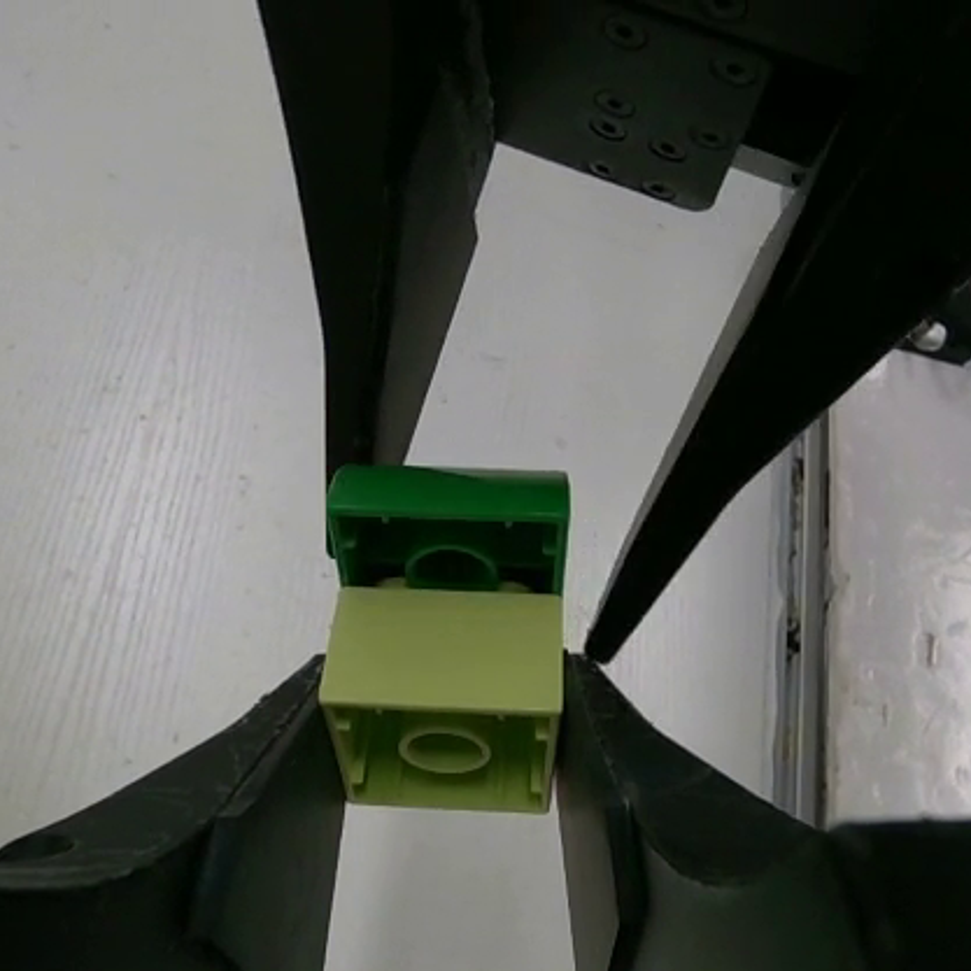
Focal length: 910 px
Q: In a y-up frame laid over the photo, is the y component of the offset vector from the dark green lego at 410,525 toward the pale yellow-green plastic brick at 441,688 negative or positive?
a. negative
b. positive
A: a
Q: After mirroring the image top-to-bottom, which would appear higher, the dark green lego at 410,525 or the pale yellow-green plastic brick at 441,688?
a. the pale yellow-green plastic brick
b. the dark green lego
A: a
